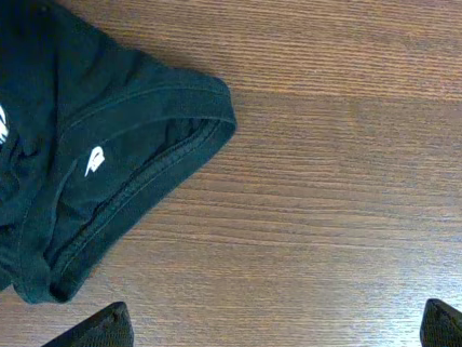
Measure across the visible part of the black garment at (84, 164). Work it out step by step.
True size: about 15.9 cm
Edge pixels: (84, 23), (84, 279)
Apparent size = 279 - 23 = 256 px
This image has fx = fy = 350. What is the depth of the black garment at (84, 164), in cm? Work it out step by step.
Distance from the camera = focal length * true size / apparent size = 350 * 15.9 / 256 = 21.7 cm
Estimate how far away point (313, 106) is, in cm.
23.5
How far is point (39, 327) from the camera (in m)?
0.237
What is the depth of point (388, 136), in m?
0.240
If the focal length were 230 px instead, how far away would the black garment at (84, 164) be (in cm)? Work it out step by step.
Distance from the camera = focal length * true size / apparent size = 230 * 15.9 / 256 = 14.3 cm
